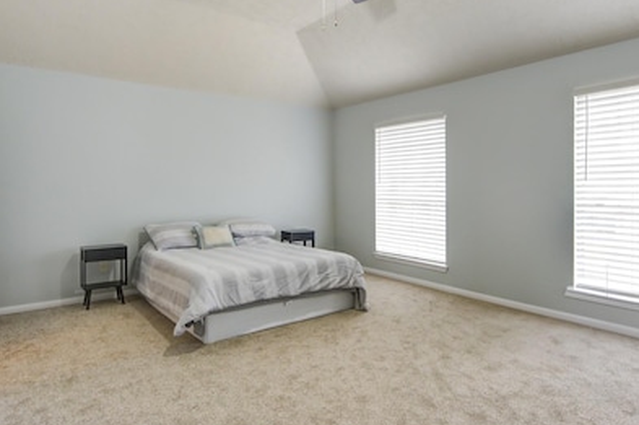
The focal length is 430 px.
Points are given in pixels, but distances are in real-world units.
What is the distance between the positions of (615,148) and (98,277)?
539 centimetres

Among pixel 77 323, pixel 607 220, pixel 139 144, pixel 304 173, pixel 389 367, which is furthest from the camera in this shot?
pixel 304 173

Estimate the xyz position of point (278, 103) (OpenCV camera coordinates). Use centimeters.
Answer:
(-56, -158, 624)

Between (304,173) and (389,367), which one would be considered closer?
(389,367)

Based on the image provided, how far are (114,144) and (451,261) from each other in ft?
13.5

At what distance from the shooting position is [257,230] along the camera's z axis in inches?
220

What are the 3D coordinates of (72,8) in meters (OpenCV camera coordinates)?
(-2.26, -1.89, 4.14)

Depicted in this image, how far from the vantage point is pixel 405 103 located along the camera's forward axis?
5.50 m

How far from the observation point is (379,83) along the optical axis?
17.8ft

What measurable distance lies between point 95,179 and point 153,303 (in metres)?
1.63

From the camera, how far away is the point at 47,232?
4821mm

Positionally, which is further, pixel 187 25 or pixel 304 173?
pixel 304 173

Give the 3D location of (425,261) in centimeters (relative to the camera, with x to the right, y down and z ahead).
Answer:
(134, 60, 533)

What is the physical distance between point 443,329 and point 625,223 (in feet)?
5.93

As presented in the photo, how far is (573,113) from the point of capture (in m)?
3.75

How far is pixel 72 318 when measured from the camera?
4.43 meters

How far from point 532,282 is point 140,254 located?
4.19 meters

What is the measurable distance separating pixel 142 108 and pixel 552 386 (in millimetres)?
4988

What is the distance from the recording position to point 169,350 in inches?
137

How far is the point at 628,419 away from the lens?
2273 mm

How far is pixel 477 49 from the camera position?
414 centimetres

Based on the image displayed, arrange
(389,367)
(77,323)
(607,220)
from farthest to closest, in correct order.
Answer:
1. (77,323)
2. (607,220)
3. (389,367)
